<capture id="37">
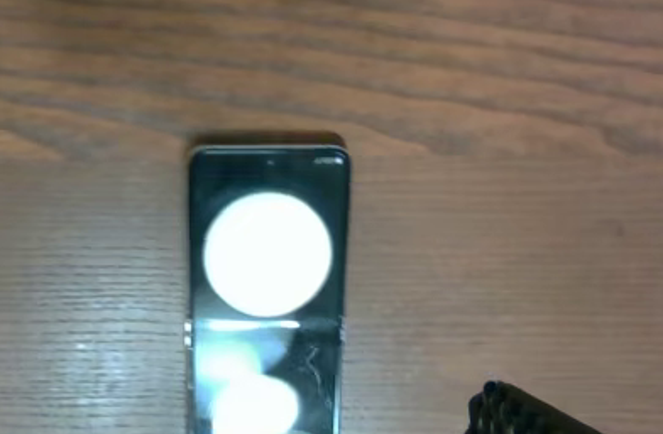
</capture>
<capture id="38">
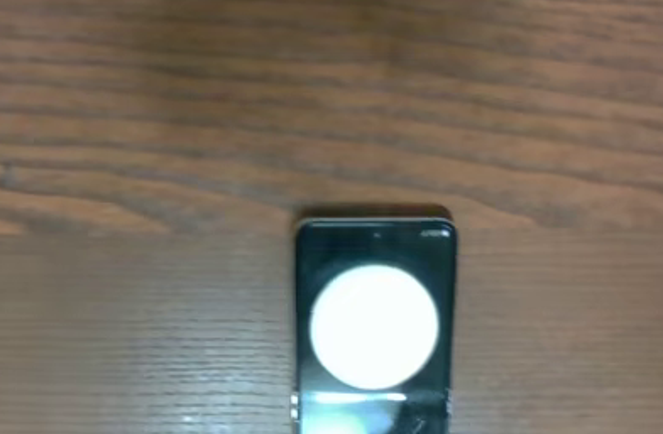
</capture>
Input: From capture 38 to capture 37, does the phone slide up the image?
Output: yes
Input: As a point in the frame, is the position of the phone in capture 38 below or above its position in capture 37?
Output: below
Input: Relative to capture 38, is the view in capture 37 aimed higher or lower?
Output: lower
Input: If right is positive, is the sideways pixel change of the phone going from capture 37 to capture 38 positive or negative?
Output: positive
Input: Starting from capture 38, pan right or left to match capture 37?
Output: right
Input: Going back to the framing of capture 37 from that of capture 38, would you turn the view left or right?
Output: right
